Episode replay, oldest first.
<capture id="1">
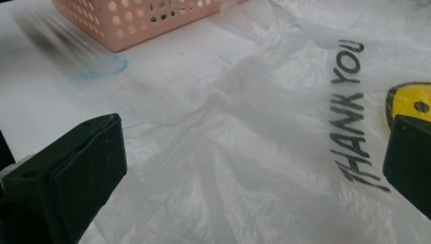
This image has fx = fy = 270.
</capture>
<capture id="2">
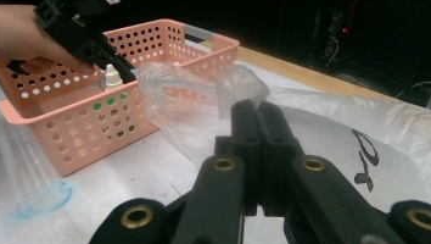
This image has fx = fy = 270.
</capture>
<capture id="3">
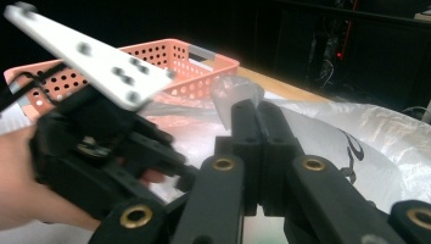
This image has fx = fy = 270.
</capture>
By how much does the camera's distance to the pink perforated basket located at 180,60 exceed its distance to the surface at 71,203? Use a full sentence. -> The pink perforated basket located at 180,60 is more remote from the camera than the surface at 71,203 by 39.3 centimetres.
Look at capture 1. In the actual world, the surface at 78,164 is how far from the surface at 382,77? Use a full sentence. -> The straight-line distance between the surface at 78,164 and the surface at 382,77 is 27.0 centimetres.
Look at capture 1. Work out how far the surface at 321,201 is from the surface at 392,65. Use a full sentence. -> The surface at 392,65 lies at a distance from the surface at 321,201 of about 18.4 centimetres.
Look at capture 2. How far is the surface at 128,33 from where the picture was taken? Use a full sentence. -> The distance between the lens and the surface at 128,33 is 48.3 centimetres.
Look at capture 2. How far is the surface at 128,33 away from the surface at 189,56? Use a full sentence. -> The actual distance between the surface at 128,33 and the surface at 189,56 is close to 11.6 centimetres.
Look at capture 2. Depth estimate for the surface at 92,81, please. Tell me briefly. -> The surface at 92,81 is at a depth of 46.6 centimetres.
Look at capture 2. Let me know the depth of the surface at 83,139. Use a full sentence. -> The distance between the lens and the surface at 83,139 is 29.2 centimetres.
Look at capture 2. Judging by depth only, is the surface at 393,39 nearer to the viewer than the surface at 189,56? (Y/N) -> N.
